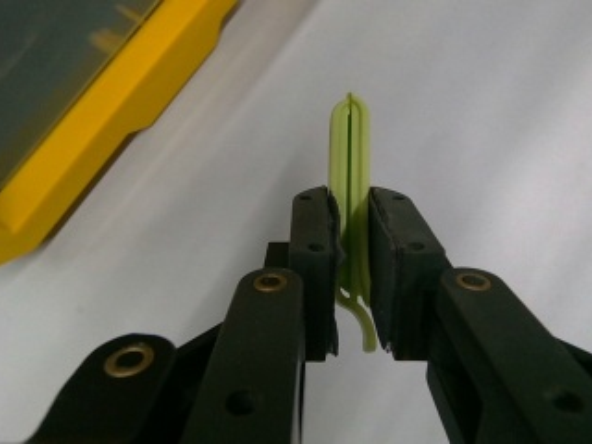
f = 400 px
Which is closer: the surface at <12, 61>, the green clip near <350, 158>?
The green clip near <350, 158> is closer to the camera.
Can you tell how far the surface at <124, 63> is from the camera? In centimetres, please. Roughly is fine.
16 cm.
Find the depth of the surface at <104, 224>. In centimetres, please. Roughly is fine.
17 cm.
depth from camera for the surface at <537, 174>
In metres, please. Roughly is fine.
Looks like 0.15 m.
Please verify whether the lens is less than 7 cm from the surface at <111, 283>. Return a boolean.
false
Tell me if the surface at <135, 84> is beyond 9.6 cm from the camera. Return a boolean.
true
